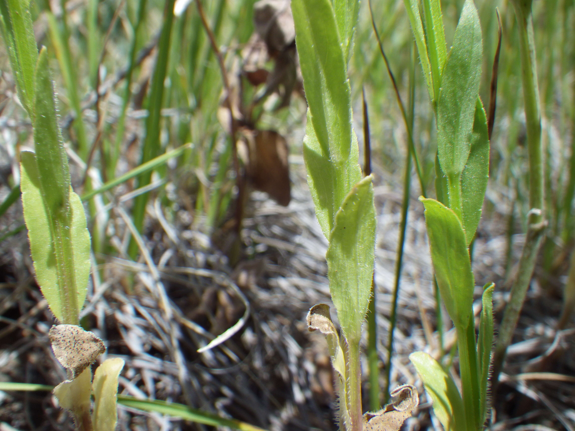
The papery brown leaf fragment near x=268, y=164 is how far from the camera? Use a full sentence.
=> The depth of the papery brown leaf fragment near x=268, y=164 is 6.5 in.
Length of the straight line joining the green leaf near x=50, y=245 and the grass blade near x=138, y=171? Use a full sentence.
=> The vector from the green leaf near x=50, y=245 to the grass blade near x=138, y=171 has a length of 1.7 in.
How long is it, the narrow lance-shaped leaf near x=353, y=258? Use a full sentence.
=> The actual length of the narrow lance-shaped leaf near x=353, y=258 is close to 1.0 in.
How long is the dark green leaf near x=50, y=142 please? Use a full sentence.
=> At its longest, the dark green leaf near x=50, y=142 measures roughly 1.0 in.
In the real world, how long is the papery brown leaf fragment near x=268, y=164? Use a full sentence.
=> At full length, the papery brown leaf fragment near x=268, y=164 measures close to 0.9 in.
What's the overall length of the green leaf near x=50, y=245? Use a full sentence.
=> Physically, the green leaf near x=50, y=245 is about 1.1 in in length.
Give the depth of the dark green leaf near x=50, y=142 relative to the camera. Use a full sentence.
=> From the lens, the dark green leaf near x=50, y=142 is about 3.3 in away.
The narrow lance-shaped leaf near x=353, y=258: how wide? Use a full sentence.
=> To grasp the narrow lance-shaped leaf near x=353, y=258, the gripper must open about 0.3 in.
